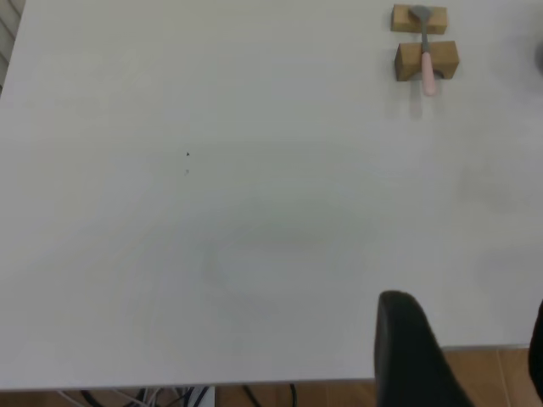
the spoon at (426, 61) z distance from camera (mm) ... 546
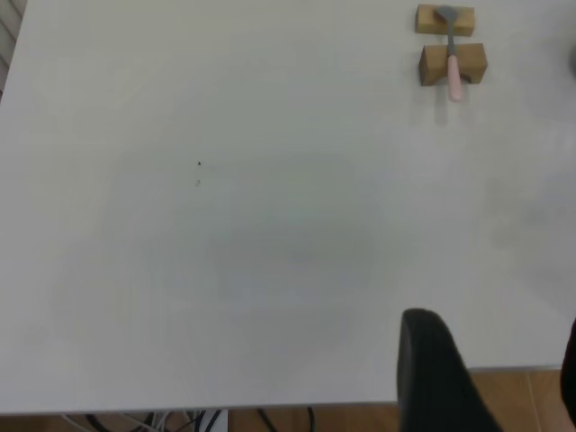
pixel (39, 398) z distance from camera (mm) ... 451
